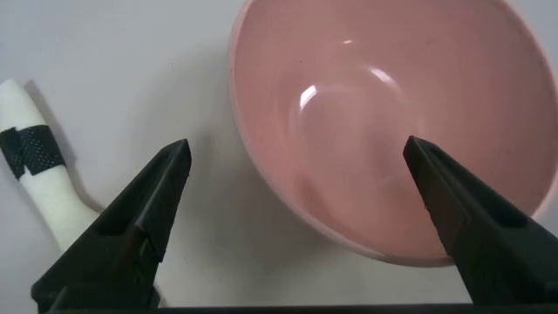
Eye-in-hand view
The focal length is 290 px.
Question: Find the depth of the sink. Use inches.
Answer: sink not visible

Question: Give a pixel on a white handle, and its distance along the optical axis in inches.
Answer: 35,174, 6.1 inches

